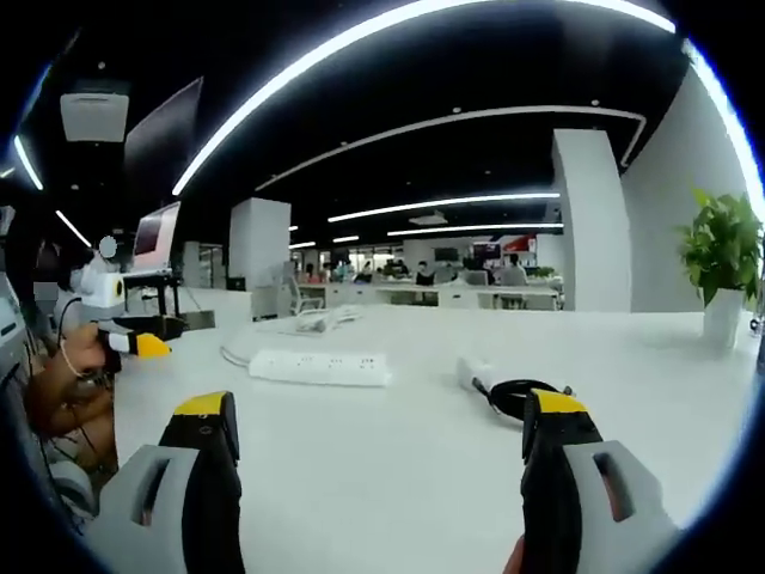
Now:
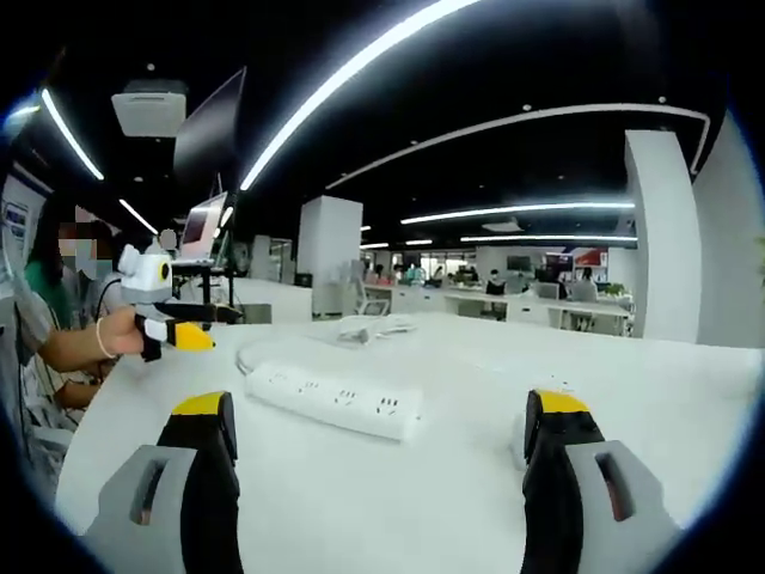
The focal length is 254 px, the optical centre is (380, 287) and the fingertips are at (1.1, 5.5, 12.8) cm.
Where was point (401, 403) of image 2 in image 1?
[376, 361]
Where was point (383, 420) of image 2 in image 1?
[365, 374]
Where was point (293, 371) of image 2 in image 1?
[286, 352]
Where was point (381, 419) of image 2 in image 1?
[364, 373]
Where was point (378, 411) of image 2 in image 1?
[361, 368]
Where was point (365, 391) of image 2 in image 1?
[347, 358]
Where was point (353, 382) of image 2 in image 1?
[335, 353]
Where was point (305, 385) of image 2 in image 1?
[301, 360]
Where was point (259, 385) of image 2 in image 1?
[262, 367]
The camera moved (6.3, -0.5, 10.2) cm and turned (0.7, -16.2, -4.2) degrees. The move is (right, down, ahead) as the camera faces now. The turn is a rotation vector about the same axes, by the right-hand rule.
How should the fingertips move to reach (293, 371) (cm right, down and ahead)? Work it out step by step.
In image 1: (286, 352)
Lens distortion: small
Without the rotation = (286, 352) rotated by (-0.7, 16.2, 4.2) degrees = (357, 347)
Shift in x = 357 - 293 = 64 px
Pixels from centre = 357 - 380 = -23 px
Depth = (focal length * move right - pixels from centre * move ahead) / shift = (254 * 6.3 - (-23) * 10.2) / 64 = (1600.2 - (-234.6)) / 64 = 1834.8 / 64 = 28.7 cm
Right of the camera ~ -10.7 cm
Down from the camera ~ 10.4 cm
Offset = (right, down, depth) - fingertips = (-10.7, 10.4, 28.7) - (1.1, 5.5, 12.8) = (-11.8, 4.9, 15.9) cm
Would closing now pinch that exact spot? no
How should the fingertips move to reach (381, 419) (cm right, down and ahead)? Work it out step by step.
In image 1: (364, 373)
Lens distortion: small
Without the rotation = (364, 373) rotated by (-0.7, 16.2, 4.2) degrees = (430, 379)
Shift in x = 430 - 381 = 49 px
Pixels from centre = 430 - 380 = 50 px
Depth = (focal length * move right - pixels from centre * move ahead) / shift = (254 * 6.3 - 50 * 10.2) / 49 = (1600.2 - 510) / 49 = 1090.2 / 49 = 22.2 cm
Right of the camera ~ 0.2 cm
Down from the camera ~ 12.8 cm
Offset = (right, down, depth) - fingertips = (0.2, 12.8, 22.2) - (1.1, 5.5, 12.8) = (-0.9, 7.3, 9.4) cm
Would closing now pinch that exact spot? no
